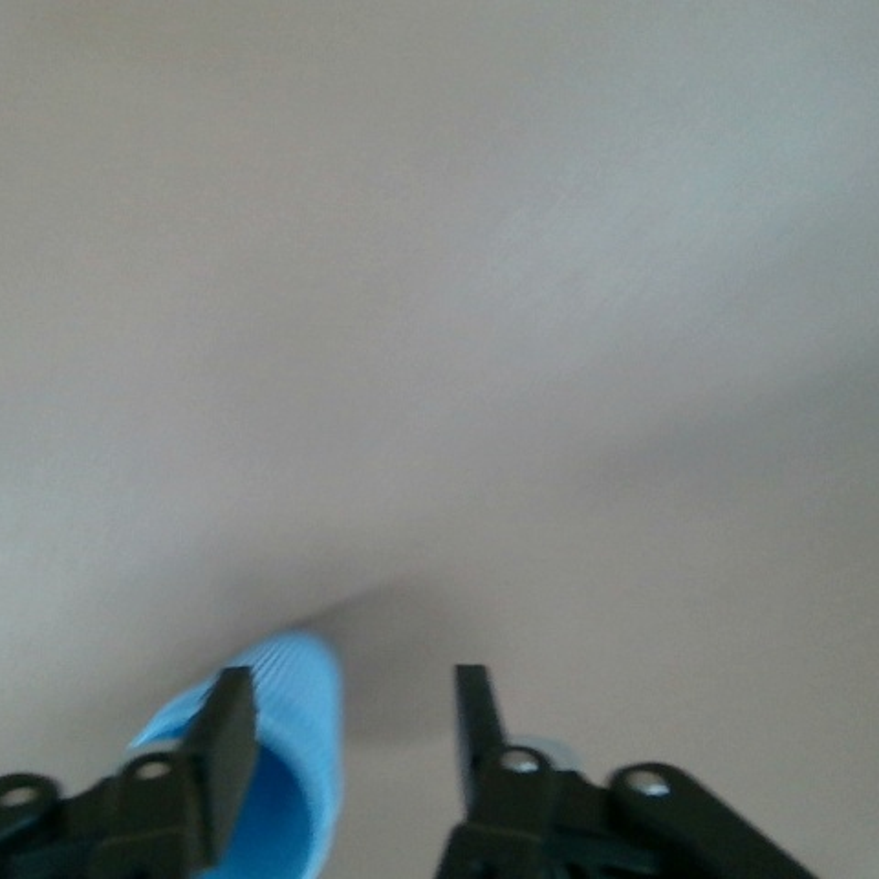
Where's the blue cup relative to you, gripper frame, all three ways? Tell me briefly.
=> Approximately 0.033 meters left, 0.101 meters down and 0.095 meters forward.
